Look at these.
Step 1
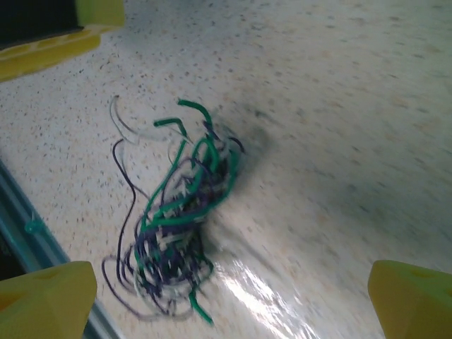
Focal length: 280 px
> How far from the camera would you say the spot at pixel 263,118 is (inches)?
7.0in
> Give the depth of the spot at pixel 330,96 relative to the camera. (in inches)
6.4in
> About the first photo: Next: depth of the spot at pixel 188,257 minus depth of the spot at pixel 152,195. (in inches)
-1.3in
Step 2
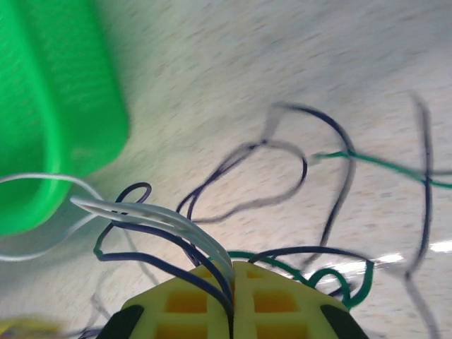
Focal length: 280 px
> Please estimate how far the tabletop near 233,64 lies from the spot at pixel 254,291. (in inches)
6.7in
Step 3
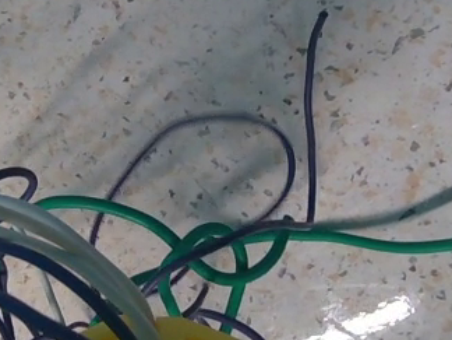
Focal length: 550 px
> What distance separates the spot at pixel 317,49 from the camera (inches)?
5.6in
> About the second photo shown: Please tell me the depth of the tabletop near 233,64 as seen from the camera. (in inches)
7.9in
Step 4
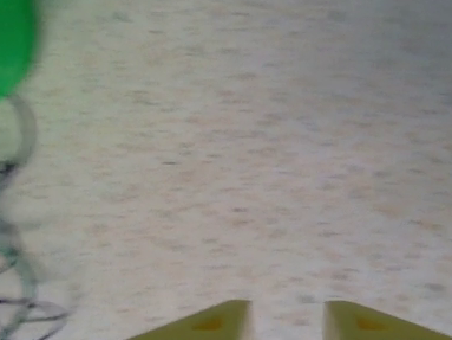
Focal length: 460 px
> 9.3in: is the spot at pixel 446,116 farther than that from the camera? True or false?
false
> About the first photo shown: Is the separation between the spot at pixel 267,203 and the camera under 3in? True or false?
false
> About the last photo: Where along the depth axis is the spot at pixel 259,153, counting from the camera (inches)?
7.2in
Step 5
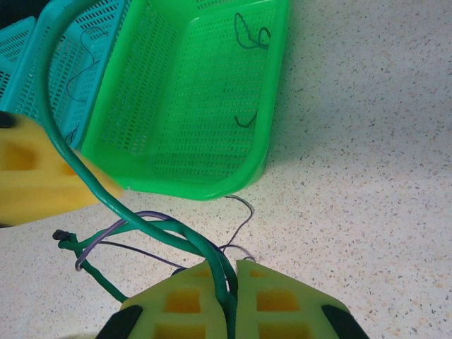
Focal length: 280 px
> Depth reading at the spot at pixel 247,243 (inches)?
13.1in
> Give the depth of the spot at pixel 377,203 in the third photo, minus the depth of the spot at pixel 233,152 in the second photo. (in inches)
-2.4in
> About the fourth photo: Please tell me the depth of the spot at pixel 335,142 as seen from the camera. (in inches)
6.5in
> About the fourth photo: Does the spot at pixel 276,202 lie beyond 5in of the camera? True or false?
true
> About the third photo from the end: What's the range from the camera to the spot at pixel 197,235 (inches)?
6.4in
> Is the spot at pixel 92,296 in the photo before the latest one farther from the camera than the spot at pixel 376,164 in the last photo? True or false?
false
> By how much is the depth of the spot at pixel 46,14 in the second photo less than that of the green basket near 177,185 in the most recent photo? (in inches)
4.5in
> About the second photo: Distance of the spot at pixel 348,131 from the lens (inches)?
7.0in
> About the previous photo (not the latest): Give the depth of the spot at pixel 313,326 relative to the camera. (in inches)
7.2in
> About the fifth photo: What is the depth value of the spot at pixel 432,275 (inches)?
9.7in
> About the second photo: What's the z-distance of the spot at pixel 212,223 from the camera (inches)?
9.1in
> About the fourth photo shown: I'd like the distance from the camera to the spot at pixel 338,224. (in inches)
6.7in
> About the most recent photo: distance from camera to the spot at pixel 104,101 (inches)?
15.2in
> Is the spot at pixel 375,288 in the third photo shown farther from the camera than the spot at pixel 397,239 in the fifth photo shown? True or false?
false
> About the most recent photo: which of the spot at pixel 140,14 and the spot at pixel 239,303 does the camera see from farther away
the spot at pixel 140,14
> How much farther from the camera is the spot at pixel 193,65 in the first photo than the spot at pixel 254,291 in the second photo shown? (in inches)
5.3in
